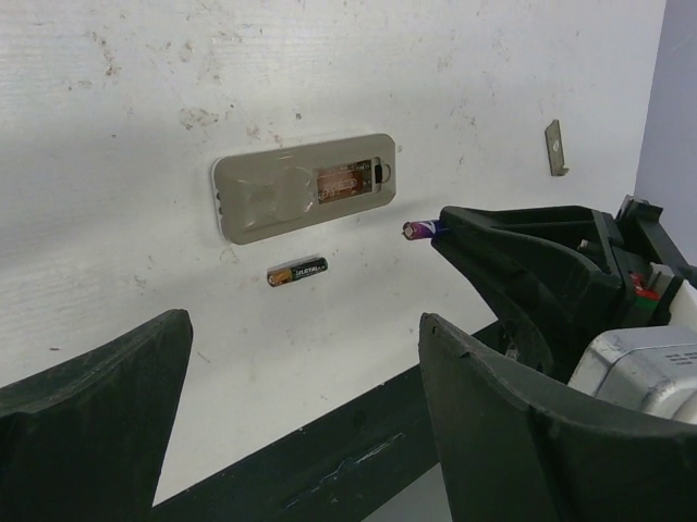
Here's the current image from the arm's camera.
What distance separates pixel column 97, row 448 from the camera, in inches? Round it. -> approximately 3in
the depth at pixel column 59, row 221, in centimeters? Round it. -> approximately 21cm
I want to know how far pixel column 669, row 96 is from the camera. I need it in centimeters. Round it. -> approximately 69cm
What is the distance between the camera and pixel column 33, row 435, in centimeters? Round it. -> approximately 7cm
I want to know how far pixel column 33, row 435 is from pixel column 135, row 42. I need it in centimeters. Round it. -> approximately 21cm
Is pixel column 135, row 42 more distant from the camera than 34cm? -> no
